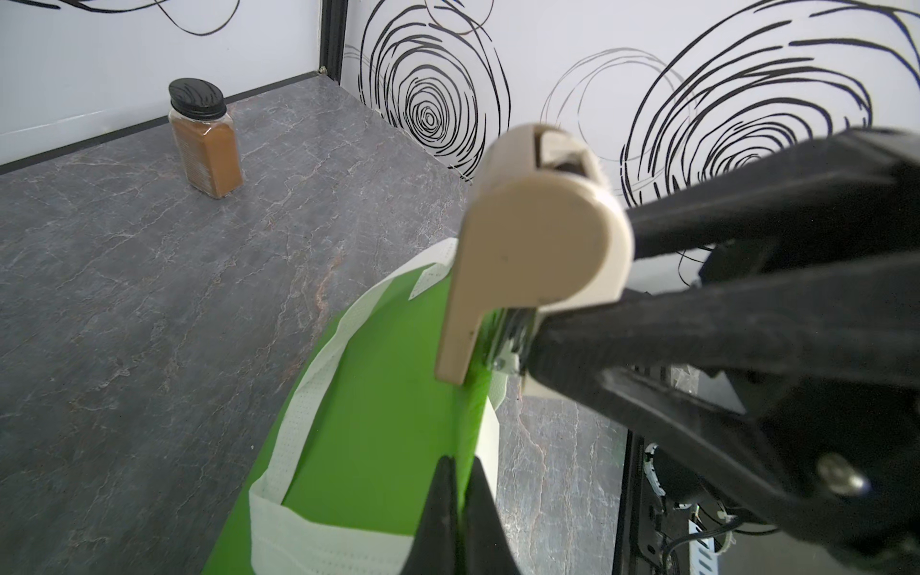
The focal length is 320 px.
Q: the brown spice jar how wide
Give it in cm. Write numbers in words.
A: six centimetres
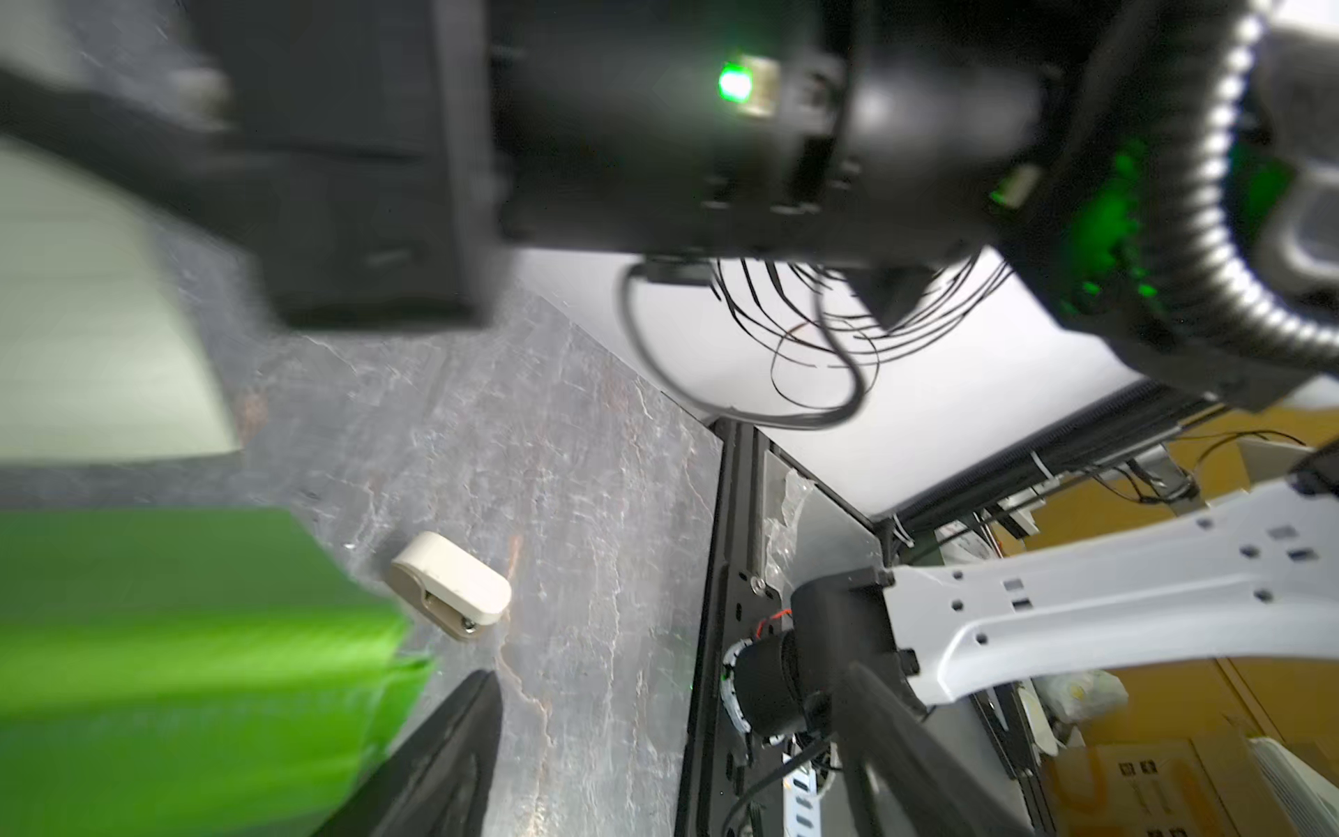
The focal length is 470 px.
Q: the small beige stapler how wide
Give it in cm. Write numbers in words.
A: four centimetres
